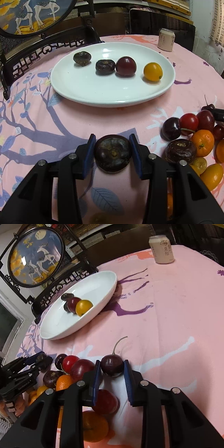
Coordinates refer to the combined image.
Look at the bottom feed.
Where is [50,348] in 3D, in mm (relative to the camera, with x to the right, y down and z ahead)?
(-154, 32, 234)

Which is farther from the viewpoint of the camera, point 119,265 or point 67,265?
point 67,265

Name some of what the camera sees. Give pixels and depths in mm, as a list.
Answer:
- dark stemmed cherry (111,365): 111 mm

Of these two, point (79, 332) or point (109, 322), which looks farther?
point (79, 332)

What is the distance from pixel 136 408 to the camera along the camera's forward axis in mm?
91

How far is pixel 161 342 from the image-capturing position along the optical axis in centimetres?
12.1

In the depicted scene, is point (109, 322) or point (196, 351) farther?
point (109, 322)

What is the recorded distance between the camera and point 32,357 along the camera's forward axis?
0.644ft

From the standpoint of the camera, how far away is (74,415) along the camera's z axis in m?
0.04

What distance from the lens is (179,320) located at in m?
0.12

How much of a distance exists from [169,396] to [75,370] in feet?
0.34

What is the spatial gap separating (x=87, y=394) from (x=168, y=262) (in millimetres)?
353

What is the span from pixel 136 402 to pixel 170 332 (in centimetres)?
9.8

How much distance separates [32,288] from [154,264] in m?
1.53

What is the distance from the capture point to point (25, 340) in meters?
0.41

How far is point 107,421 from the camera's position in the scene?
90 mm

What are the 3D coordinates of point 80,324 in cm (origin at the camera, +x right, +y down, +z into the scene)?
(-5.6, -2.0, 17.8)

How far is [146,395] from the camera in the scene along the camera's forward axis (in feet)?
0.21
